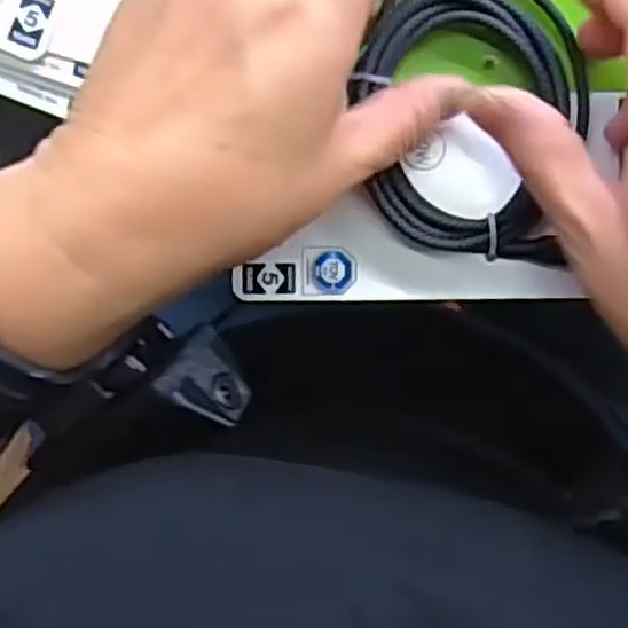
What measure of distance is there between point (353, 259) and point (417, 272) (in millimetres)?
21

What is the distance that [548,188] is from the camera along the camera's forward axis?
22.7 cm

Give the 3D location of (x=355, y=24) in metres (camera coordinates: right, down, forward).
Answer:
(0.011, -0.075, 0.214)

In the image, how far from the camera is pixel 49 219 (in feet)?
0.682

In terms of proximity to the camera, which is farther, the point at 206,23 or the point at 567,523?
the point at 567,523

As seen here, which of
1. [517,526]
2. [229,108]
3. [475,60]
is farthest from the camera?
[475,60]

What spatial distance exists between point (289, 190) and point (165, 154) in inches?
1.27

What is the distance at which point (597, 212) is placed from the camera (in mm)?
218

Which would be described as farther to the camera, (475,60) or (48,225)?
(475,60)

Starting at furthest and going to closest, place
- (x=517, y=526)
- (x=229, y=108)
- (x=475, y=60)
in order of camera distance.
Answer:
(x=475, y=60) > (x=517, y=526) > (x=229, y=108)

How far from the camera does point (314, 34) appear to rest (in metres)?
0.205

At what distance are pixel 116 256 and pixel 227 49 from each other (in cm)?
5.7

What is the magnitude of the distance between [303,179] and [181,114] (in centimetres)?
3.4

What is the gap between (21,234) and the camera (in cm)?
20.9

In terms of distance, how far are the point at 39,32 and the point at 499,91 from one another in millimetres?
147

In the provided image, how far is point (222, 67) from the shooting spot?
0.203 metres

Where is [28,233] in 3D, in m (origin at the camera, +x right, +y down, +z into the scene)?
(-0.068, -0.020, 0.209)

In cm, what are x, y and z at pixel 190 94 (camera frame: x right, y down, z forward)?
(-2.9, -5.3, 20.4)

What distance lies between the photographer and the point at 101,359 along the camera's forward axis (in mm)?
240

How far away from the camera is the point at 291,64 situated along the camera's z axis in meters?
0.205

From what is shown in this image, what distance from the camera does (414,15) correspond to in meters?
0.254
